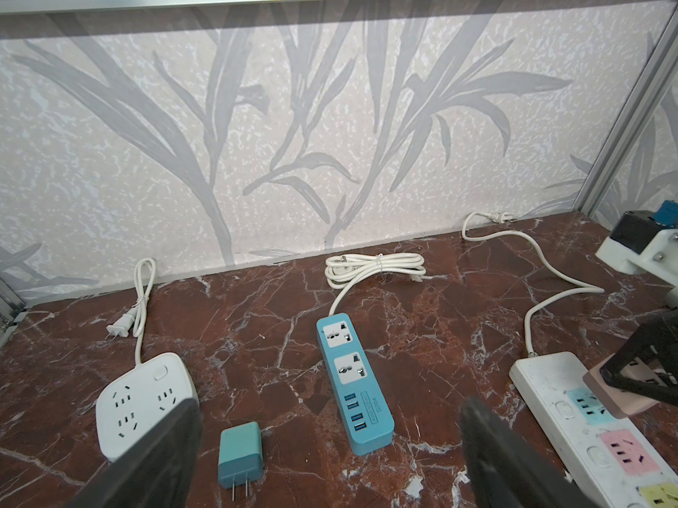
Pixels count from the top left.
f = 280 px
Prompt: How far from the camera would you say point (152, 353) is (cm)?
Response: 41 centimeters

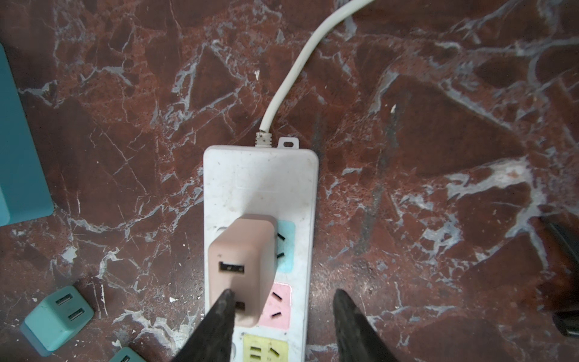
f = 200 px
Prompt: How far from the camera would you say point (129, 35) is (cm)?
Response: 17 centimeters

